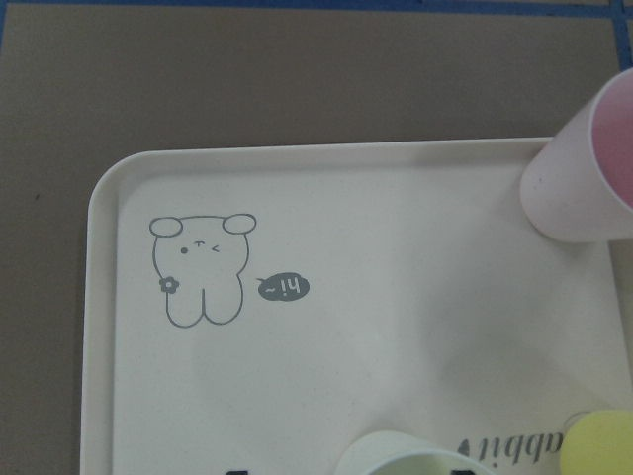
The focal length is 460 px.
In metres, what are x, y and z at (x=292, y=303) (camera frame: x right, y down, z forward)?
(-0.014, 0.035, 0.258)

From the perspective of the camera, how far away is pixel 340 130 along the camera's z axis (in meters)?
0.279

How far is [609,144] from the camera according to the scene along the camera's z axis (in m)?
0.258

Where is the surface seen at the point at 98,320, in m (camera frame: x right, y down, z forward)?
(-0.117, 0.043, 0.245)

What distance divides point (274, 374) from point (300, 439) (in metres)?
0.036

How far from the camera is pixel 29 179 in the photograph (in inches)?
10.43

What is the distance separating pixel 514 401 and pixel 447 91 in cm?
18.7

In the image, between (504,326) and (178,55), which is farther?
(178,55)

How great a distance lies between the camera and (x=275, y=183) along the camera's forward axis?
269mm

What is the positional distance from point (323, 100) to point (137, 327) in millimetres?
170

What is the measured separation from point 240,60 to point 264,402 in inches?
7.96

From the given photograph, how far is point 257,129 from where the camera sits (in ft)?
0.908

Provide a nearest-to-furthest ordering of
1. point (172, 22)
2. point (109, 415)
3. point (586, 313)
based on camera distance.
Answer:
1. point (109, 415)
2. point (586, 313)
3. point (172, 22)

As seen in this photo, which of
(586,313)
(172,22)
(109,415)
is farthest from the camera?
(172,22)

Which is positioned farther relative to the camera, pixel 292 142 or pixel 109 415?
pixel 292 142

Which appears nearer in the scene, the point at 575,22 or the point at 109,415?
the point at 109,415

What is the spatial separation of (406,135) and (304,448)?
189 millimetres

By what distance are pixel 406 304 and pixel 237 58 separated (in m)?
0.180

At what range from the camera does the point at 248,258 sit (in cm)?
26.1

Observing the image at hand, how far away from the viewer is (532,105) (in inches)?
11.34

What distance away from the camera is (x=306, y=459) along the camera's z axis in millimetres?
243

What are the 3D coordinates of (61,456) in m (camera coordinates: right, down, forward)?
(-0.133, 0.113, 0.238)

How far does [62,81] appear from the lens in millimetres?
277
